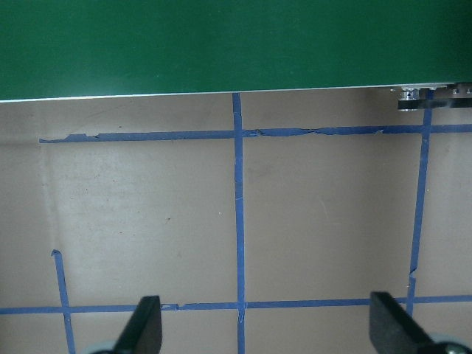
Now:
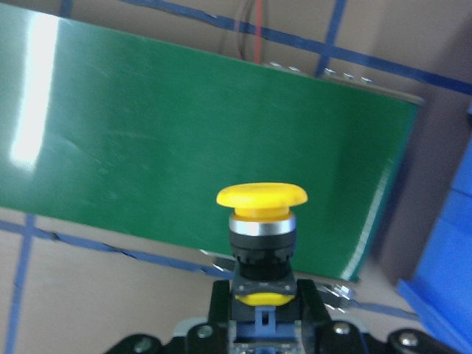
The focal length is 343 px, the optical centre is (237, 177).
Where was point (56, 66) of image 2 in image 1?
out of view
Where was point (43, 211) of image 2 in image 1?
[282, 83]
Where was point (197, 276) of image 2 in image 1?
[377, 134]
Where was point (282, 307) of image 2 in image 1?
out of view
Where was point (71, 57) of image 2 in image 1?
out of view
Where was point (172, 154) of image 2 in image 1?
[371, 9]
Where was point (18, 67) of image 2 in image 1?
out of view
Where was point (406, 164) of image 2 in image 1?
out of view
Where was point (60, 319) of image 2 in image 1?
[274, 201]
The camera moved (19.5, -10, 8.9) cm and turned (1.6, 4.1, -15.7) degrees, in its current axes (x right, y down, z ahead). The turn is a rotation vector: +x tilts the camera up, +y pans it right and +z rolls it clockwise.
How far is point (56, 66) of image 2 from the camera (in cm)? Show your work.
Same point in image 1: out of view, so can't triangulate
Estimated depth ≈ 24.7 cm
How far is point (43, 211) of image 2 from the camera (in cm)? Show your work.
Same point in image 1: (282, 83)
Lens distortion: small
Without the rotation = (282, 83) rotated by (-1.6, -4.1, 15.7) degrees = (279, 106)
Shift in x = 279 - 43 = 236 px
Pixels from centre = 279 - 237 = 42 px
Depth = (focal length * move right - pixels from centre * move ahead) / shift = (343 * 19.5 - 42 * 8.9) / 236 = (6688.5 - 373.8) / 236 = 6314.7 / 236 = 26.8 cm
